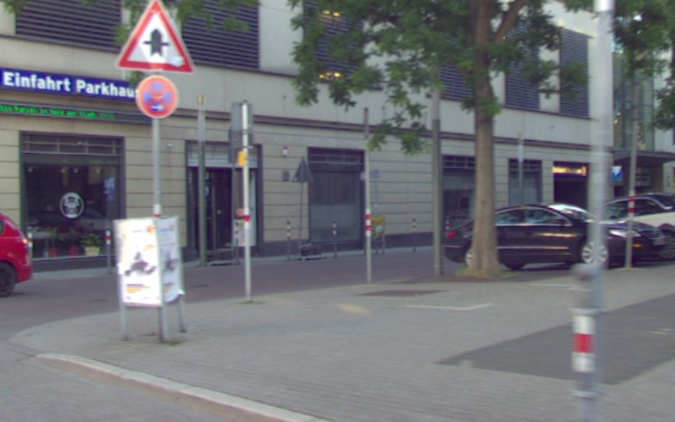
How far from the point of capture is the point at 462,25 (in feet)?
58.2

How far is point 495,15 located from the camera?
50.2 feet

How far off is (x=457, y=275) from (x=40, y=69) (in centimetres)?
1294

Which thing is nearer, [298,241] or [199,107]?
[199,107]

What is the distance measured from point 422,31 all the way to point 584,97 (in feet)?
102

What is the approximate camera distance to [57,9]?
21574mm

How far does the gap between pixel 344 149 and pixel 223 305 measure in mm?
20498

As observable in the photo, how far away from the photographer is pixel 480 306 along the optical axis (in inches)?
350

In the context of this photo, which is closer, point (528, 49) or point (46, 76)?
point (528, 49)

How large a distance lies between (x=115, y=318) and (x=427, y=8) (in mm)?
10262

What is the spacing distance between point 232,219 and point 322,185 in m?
16.4

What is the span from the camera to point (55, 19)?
24.2 meters

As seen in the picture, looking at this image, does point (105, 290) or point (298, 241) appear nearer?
point (105, 290)

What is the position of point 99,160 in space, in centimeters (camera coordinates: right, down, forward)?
(-636, -133, 2295)

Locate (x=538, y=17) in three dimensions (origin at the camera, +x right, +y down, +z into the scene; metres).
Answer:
(3.89, -3.63, 16.46)

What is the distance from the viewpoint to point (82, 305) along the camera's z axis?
11452 mm

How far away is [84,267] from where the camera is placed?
1988 centimetres

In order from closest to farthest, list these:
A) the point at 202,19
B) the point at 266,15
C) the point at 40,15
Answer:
1. the point at 40,15
2. the point at 202,19
3. the point at 266,15

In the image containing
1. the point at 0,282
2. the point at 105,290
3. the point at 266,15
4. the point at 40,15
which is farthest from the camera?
the point at 266,15

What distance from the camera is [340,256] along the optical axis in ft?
77.1

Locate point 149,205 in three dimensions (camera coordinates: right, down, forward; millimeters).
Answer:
(-5168, -153, 23640)

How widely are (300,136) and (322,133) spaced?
3.48 ft

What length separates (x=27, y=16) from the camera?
69.3ft
